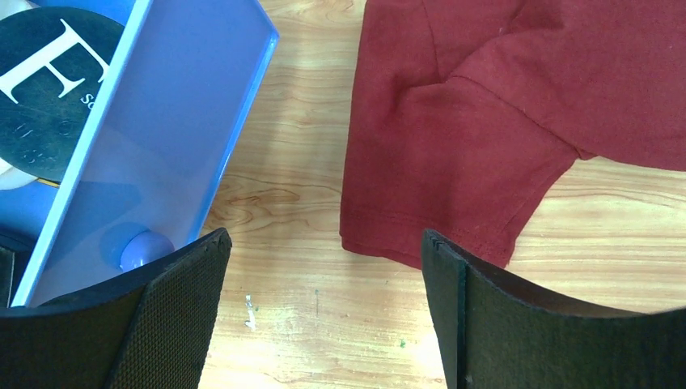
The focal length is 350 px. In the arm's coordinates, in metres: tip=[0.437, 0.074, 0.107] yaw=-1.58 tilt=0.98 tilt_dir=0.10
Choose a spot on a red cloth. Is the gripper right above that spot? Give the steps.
Red cloth: at (508, 87)
Spot straight below the gripper: (352, 234)
Gap right in the picture: about 0.095 m
Gap up in the picture: about 0.086 m
Picture right, in the arm's axes = (cos(yaw), sin(yaw)) = (cos(-1.58), sin(-1.58)) = (-0.009, -1.000)
Picture up, in the arm's axes = (-sin(yaw), cos(yaw)) = (1.000, -0.009)
Move = gap right * picture right + gap up * picture up = 0.095 * (-0.009, -1.000) + 0.086 * (1.000, -0.009) = (0.085, -0.096) m
Goal = tip + move = (0.437, 0.074) + (0.085, -0.096) = (0.522, -0.022) m
Distance to move = sqrt(0.085^2 + (-0.096)^2) = 0.128 m
Lined up (within 0.02 m)? 0.128 >= 0.02, so no
